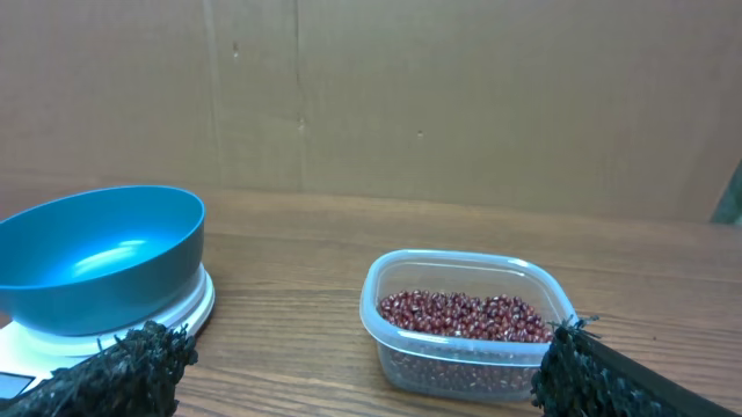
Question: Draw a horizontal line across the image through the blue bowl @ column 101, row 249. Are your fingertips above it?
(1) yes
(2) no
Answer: 2

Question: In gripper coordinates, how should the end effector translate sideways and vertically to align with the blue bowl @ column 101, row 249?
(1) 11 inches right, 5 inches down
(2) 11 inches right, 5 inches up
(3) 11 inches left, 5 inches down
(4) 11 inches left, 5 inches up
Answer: 3

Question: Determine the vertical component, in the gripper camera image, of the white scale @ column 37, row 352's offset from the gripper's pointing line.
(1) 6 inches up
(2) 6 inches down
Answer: 2

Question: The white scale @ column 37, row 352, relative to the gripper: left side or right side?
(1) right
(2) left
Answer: 2

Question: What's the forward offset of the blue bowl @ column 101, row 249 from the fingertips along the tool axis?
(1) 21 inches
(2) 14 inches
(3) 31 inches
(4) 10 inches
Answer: 4

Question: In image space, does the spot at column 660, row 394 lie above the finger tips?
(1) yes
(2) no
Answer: 2

